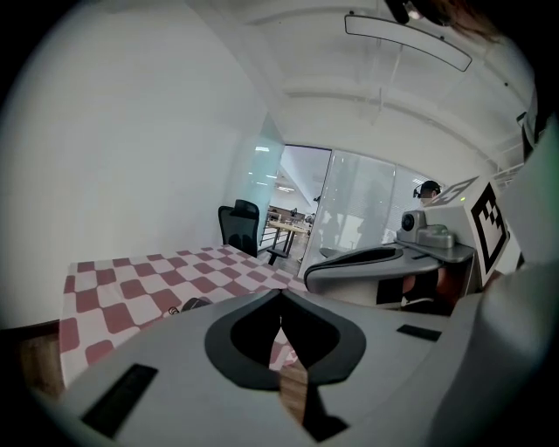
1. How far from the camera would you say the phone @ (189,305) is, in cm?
Looks like 22.8 cm.
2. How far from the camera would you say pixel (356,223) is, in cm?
Looks like 195.7 cm.
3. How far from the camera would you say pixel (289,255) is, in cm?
Looks like 325.5 cm.
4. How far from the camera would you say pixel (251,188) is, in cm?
Looks like 179.1 cm.
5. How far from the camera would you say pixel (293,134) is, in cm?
Looks like 218.4 cm.
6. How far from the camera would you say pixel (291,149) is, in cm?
Looks like 240.2 cm.
